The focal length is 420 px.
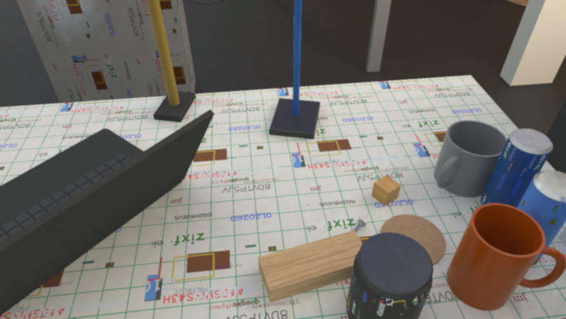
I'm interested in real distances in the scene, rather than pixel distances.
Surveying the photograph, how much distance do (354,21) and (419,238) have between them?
237.3cm

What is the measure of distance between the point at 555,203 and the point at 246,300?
0.384 m

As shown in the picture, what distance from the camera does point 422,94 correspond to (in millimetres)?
878

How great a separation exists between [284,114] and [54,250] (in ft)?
1.513

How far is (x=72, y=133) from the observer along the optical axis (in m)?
0.783

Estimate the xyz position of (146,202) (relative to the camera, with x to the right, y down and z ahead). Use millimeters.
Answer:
(-203, 63, 617)

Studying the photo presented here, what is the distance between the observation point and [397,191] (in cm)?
64.0

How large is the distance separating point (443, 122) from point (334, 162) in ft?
0.816

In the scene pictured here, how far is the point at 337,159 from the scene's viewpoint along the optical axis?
0.725 meters

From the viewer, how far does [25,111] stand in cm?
83.9

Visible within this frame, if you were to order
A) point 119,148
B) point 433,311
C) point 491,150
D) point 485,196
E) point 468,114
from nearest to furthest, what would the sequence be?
1. point 433,311
2. point 485,196
3. point 491,150
4. point 119,148
5. point 468,114

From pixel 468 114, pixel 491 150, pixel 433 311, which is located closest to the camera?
pixel 433 311

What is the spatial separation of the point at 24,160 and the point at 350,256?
0.583 m

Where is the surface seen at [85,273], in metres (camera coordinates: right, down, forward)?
(-0.264, 0.152, 0.557)

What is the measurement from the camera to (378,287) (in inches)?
16.48

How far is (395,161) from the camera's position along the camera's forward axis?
72.2cm

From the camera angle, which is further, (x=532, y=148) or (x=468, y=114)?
(x=468, y=114)

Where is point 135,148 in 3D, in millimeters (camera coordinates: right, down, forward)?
(-259, -19, 732)

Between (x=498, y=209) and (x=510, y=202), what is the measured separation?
0.387 feet

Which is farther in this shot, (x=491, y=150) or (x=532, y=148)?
(x=491, y=150)

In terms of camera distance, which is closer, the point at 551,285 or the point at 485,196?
the point at 551,285

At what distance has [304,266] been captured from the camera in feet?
1.741

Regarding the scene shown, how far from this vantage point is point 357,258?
45.2 cm
